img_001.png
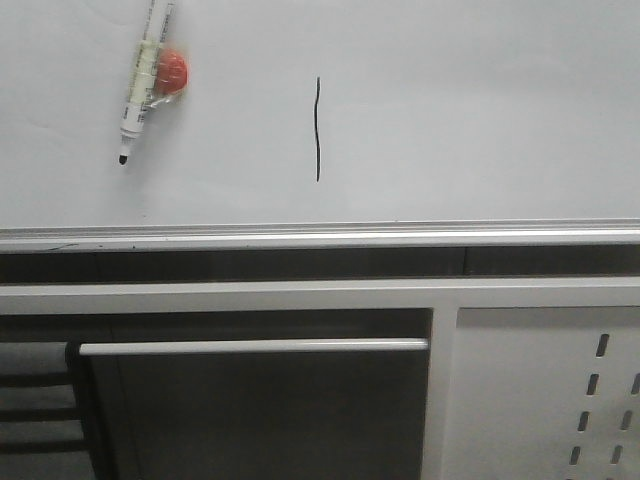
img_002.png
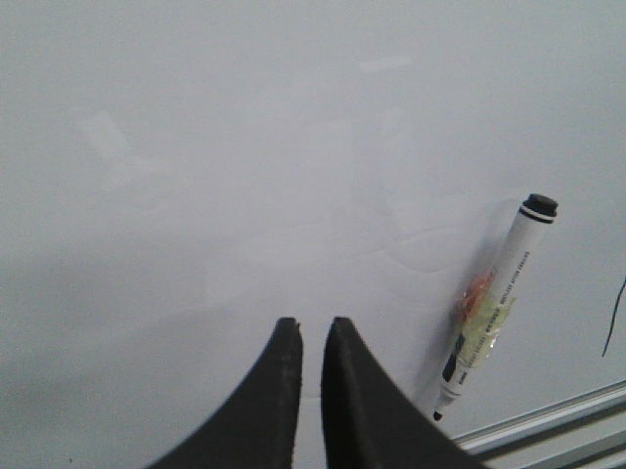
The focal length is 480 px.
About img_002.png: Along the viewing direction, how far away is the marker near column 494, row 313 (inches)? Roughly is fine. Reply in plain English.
I'd say 10 inches.
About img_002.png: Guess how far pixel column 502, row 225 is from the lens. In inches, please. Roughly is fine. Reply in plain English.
Depth: 9 inches.
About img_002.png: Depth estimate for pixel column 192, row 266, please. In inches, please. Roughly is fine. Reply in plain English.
About 8 inches from the camera.
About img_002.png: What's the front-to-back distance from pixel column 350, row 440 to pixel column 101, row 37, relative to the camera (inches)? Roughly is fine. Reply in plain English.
The gap is 3 inches.
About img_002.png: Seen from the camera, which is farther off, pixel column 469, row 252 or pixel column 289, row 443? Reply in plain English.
The more distant is pixel column 469, row 252.
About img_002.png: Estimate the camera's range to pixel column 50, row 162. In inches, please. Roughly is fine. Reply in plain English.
Its depth is about 7 inches.
